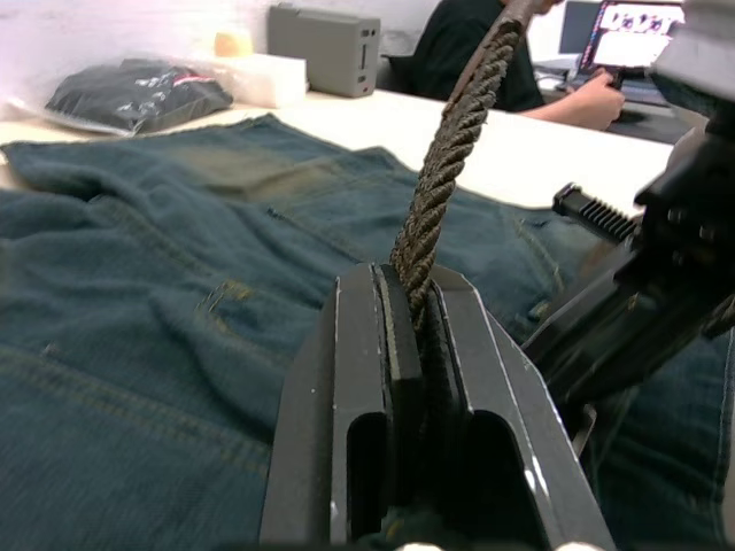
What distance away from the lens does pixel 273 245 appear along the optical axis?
0.946 feet

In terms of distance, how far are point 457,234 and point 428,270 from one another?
26.2 centimetres

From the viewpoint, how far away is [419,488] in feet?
0.221

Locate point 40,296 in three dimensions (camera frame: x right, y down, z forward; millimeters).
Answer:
(-163, 11, 224)

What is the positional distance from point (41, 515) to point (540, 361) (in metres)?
0.161

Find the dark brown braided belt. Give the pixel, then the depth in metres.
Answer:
(447, 160), 0.078 metres

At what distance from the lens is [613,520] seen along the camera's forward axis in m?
0.146

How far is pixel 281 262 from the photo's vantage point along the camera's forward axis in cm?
27.2

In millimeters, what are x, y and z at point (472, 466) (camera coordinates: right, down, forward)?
(14, 26, 61)

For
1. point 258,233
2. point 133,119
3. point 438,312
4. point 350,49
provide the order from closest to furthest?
point 438,312 < point 258,233 < point 133,119 < point 350,49

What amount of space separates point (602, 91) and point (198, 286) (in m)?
0.894

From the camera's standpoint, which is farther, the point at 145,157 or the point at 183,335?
the point at 145,157

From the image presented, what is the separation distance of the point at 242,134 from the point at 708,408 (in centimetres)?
48.5

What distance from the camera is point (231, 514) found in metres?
0.138

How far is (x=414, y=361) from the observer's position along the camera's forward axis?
64mm

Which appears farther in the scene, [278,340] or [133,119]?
[133,119]

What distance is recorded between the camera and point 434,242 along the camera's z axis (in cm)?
7.6

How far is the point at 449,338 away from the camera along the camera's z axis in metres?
0.065
